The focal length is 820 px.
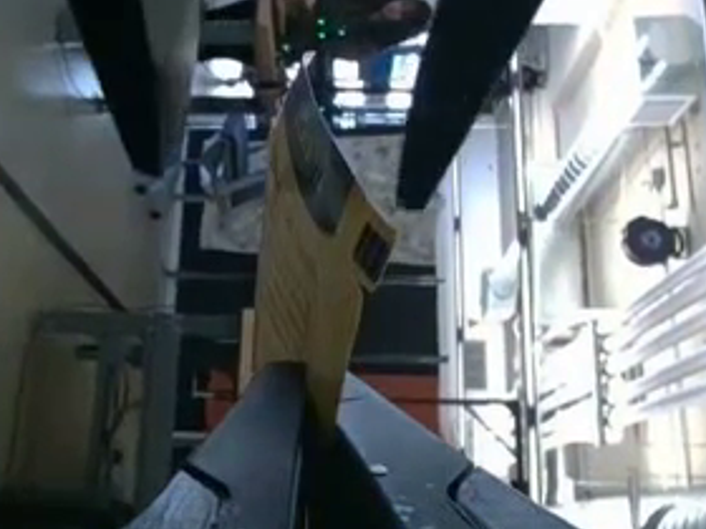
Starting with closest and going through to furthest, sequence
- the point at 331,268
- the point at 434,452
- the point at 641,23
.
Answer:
the point at 434,452, the point at 331,268, the point at 641,23

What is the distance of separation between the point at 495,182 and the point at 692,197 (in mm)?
1100

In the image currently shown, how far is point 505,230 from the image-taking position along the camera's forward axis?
4.755 meters

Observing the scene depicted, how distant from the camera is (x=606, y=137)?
171.58 inches

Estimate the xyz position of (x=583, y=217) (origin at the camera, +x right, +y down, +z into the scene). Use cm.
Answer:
(125.3, -25.9, 475.7)

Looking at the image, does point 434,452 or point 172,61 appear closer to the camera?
point 434,452

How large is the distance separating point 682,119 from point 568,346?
1252 millimetres

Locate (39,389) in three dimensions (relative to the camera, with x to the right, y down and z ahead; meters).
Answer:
(-1.227, 0.488, 3.062)

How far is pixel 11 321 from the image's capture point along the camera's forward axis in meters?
2.824

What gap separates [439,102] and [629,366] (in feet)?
14.103

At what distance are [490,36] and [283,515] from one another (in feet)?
0.178

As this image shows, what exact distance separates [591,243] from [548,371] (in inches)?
29.02

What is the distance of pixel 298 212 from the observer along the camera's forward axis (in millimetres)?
111

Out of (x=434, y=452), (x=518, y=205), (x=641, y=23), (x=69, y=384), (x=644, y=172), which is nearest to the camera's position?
(x=434, y=452)

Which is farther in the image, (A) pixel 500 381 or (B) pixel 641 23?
(A) pixel 500 381

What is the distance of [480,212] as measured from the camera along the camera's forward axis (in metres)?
4.768

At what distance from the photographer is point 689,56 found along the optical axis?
12.780 feet

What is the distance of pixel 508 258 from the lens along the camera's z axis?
4.709 meters

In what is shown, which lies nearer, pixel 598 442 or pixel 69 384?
pixel 69 384

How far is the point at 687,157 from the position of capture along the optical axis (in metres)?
4.062

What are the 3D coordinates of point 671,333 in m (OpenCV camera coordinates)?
(1.409, 0.312, 3.897)

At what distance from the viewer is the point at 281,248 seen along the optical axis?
11.7cm
